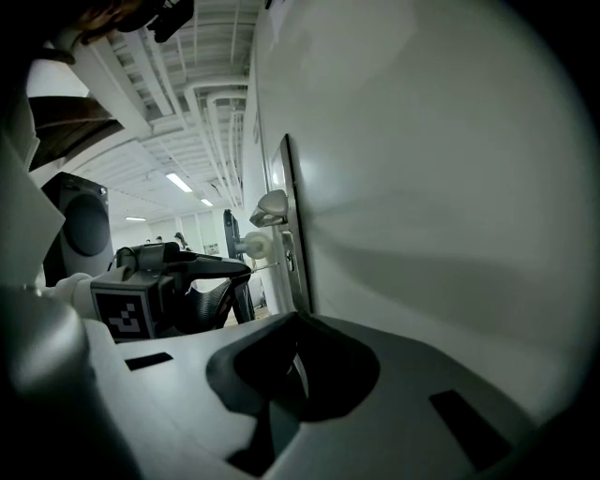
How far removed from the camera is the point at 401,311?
7.9cm

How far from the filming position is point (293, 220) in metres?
0.213

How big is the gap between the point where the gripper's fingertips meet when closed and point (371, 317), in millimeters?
70

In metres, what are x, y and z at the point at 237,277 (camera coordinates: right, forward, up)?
(-0.087, 0.189, -0.048)

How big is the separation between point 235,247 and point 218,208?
5457mm

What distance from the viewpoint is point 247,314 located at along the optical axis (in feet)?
1.966

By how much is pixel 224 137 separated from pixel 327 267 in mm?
2220

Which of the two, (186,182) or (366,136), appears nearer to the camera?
(366,136)

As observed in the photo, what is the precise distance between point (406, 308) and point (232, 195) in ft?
14.667

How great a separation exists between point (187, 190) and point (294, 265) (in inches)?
143.88

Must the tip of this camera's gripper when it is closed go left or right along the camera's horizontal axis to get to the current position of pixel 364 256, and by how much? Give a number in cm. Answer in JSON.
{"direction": "right", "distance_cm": 5.9}

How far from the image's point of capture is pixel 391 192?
7.4 centimetres

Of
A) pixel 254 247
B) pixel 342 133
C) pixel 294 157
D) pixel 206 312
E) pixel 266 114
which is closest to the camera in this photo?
pixel 342 133

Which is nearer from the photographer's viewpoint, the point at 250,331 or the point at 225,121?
the point at 250,331

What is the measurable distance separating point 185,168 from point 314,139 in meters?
3.234

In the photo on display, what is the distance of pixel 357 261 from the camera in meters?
0.115

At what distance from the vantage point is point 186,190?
100.53 inches

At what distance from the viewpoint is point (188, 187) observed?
97.92 inches

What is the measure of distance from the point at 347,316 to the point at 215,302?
0.160 metres

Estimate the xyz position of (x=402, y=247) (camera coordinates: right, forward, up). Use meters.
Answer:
(0.062, 0.075, -0.002)

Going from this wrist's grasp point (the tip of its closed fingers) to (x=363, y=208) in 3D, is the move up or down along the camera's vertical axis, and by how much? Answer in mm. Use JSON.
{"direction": "up", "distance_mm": 79}

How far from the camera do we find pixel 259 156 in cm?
55.4

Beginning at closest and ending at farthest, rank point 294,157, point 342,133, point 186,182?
point 342,133 → point 294,157 → point 186,182

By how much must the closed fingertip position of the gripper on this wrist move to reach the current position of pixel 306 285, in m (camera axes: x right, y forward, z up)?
(0.018, 0.121, -0.016)

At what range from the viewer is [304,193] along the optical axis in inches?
7.15

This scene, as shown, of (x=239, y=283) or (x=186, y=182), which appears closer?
(x=239, y=283)

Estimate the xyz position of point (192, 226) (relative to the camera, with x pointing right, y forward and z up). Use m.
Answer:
(-4.239, 4.837, 0.681)
